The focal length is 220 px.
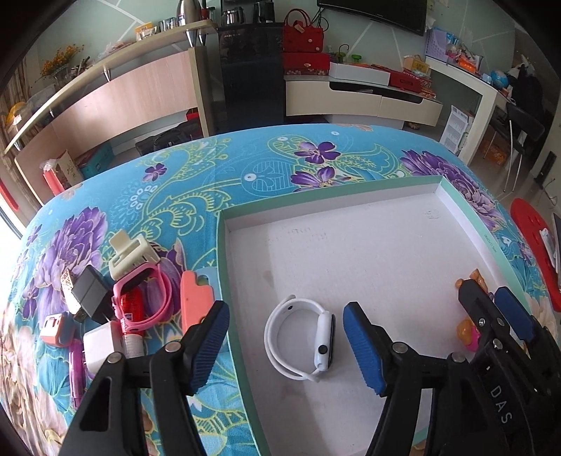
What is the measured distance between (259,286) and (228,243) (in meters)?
0.052

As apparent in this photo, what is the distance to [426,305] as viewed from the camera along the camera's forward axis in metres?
0.159

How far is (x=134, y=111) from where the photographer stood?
0.896m

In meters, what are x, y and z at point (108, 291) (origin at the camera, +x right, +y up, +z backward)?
(-0.166, -0.042, -0.150)

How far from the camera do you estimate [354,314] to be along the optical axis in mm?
96

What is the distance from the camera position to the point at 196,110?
1097mm

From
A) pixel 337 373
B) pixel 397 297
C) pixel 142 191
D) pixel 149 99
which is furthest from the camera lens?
pixel 149 99

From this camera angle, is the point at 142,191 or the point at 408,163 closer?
the point at 142,191

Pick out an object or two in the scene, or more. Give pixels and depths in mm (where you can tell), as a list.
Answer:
- pink watch (147, 298): 174 mm
- cream hair clip (131, 257): 164 mm
- white smartwatch (301, 338): 152 mm
- white charger (100, 345)
- floral cloth (182, 175): 264 mm
- black adapter (91, 294)

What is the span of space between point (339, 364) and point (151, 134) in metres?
1.727

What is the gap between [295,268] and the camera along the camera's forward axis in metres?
0.187

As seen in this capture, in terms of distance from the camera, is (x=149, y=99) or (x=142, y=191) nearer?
(x=142, y=191)

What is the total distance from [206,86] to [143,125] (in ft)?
2.264

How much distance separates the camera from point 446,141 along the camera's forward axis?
3.915 ft

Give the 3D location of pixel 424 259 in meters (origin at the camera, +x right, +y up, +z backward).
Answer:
(0.143, -0.012, -0.186)

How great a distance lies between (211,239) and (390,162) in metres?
0.276

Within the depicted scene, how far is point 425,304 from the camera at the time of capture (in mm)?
159

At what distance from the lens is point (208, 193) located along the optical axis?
0.244 metres
